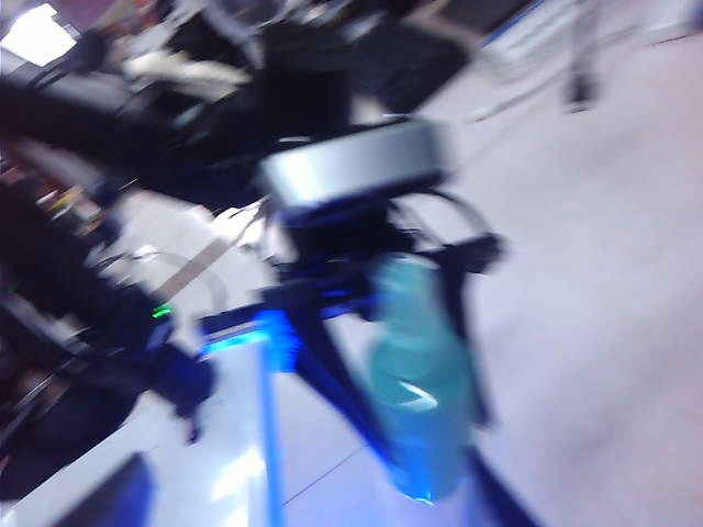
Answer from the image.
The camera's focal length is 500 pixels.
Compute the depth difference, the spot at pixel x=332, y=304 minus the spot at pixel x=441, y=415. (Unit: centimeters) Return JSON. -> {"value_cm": 3.6}
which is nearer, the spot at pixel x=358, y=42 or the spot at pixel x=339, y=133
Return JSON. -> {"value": "spot at pixel x=339, y=133"}
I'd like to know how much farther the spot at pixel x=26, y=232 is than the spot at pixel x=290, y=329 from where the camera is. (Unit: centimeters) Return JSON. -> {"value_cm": 18.5}
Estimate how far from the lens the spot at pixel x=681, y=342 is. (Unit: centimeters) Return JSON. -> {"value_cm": 28.0}
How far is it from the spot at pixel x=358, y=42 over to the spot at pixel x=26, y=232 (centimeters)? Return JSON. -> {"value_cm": 66.5}
